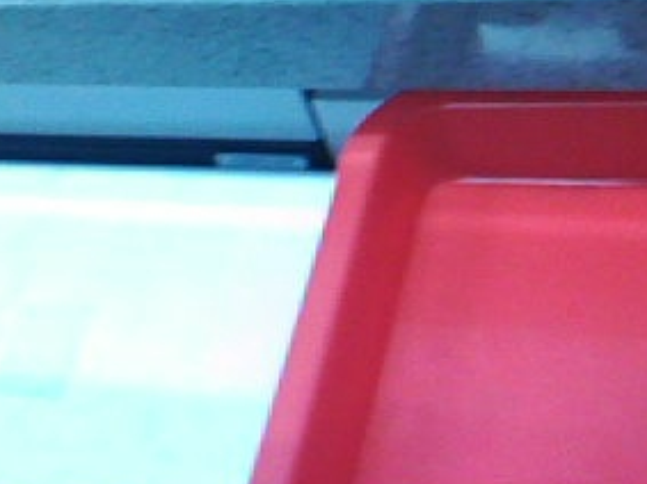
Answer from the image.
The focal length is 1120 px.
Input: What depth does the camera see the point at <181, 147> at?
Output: 0.461 metres.
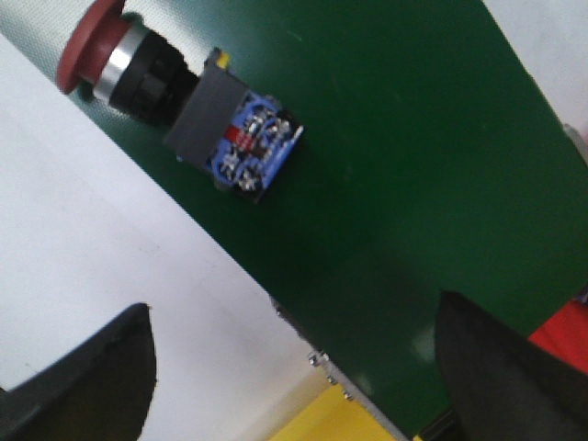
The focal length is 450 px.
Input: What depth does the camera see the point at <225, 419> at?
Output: 0.288 metres.
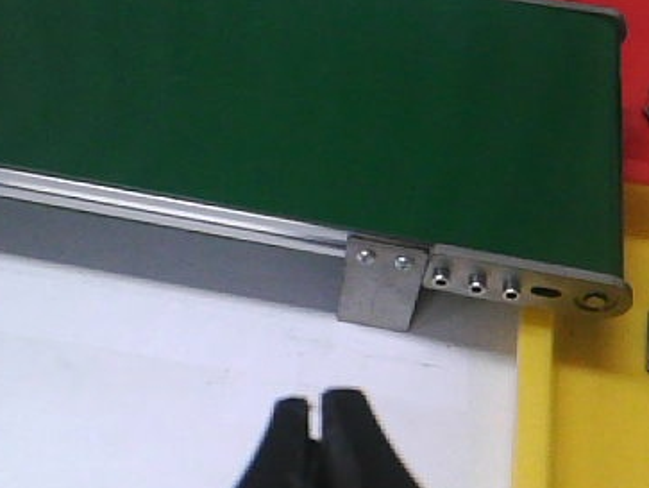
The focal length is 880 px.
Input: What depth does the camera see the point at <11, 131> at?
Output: 0.369 metres.
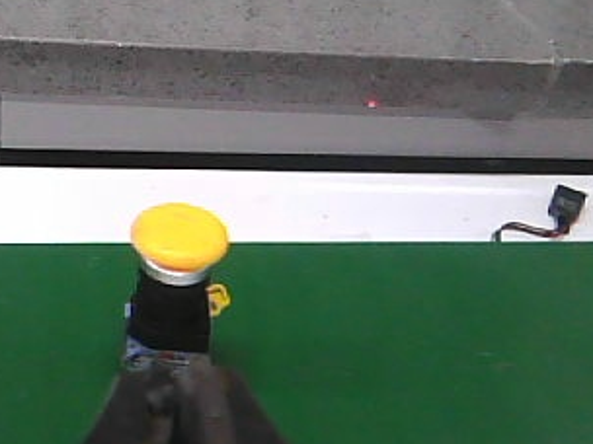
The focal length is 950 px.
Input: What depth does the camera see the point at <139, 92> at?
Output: 0.613 metres.
